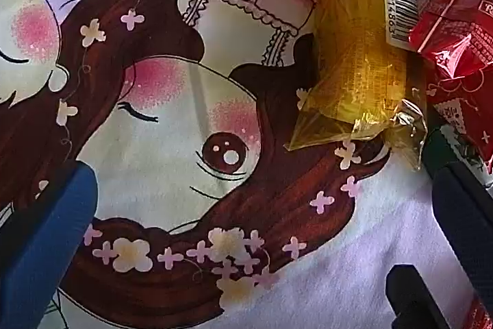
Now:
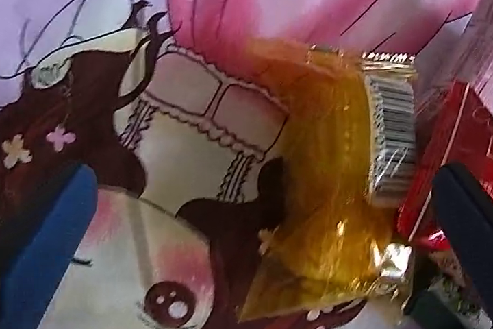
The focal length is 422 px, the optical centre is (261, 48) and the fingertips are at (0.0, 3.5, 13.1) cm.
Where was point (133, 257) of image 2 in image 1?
[193, 112]
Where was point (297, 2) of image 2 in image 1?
out of view
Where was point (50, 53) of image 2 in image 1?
out of view
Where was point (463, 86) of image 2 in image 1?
out of view
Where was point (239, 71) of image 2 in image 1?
out of view
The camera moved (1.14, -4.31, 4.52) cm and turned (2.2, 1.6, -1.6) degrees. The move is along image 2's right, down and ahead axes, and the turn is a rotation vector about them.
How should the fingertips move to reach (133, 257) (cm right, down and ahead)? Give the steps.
Same point in image 1: (193, 112)
Lens distortion: too large to triangulate
Depth by eye ≈ 13.8 cm
Right of the camera ≈ -4.8 cm
Down from the camera ≈ 7.8 cm
Offset = (right, down, depth) - fingertips = (-4.8, 7.8, 13.8) - (0.0, 3.5, 13.1) = (-4.8, 4.3, 0.7) cm
Between the fingers? no
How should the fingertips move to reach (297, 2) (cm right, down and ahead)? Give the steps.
Same point in image 1: out of view, so can't triangulate
Depth by eye ≈ 19.9 cm
Right of the camera = (x - centre x) · depth / focal length = (297 - 261) · 19.9 / 422 = 1.7 cm
Down from the camera = (y - centre y) · depth / focal length = (2 - 48) · 19.9 / 422 = -2.2 cm
Offset = (right, down, depth) - fingertips = (1.7, -2.2, 19.9) - (0.0, 3.5, 13.1) = (1.7, -5.7, 6.8) cm
Between the fingers? no
